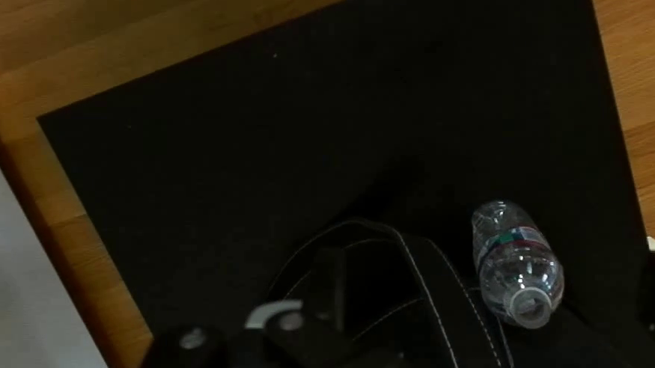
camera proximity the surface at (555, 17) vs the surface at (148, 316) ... The surface at (555, 17)
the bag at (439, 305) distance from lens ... 35.7 centimetres
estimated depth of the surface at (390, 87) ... 53.1 centimetres
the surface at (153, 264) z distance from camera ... 61.6 centimetres
